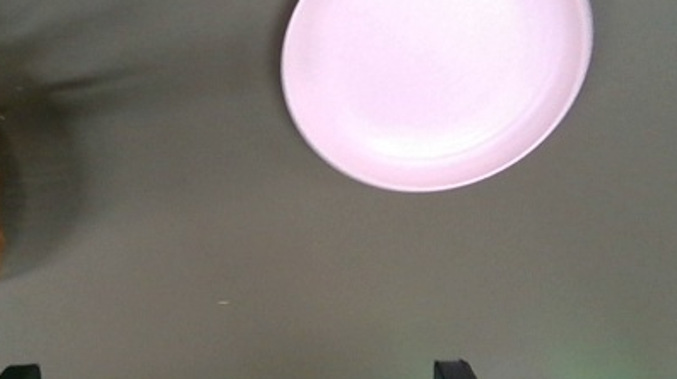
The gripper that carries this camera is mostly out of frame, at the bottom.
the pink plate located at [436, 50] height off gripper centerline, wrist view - up: 8.2 cm
